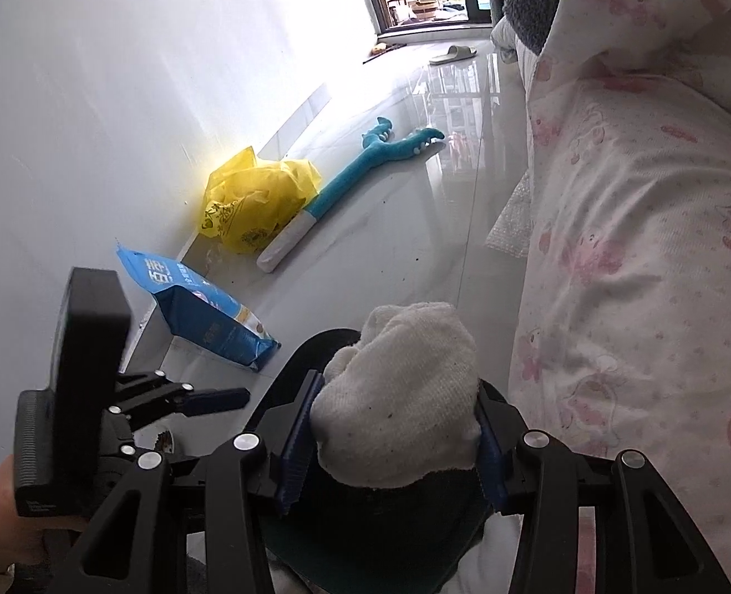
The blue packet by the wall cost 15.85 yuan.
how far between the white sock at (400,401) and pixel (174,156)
93.5 centimeters
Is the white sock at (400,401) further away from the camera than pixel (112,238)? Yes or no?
No
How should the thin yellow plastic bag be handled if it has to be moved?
Pinch a gathered part of the plastic and lift it gently so it doesn't tear.
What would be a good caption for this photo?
A black gripper holds a bundled white cloth item over a dark container beside a bed with a pink floral cover.
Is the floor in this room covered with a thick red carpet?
No, it's a shiny, pale floor.
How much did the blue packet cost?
15.85 yuan
